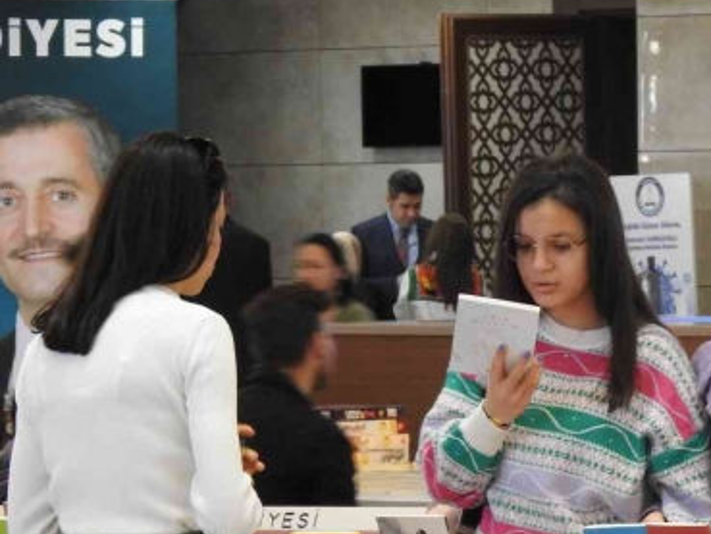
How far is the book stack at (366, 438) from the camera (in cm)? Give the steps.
Endpoints: (320, 411), (400, 411)
Physical span ≈ 28.2 cm
Apparent span = 400 - 320 = 80 px
Focal length ≈ 4420 px
Distance from the camera = focal length * physical span / apparent span = 4420 * 28.2 / 80 = 1558.0 cm
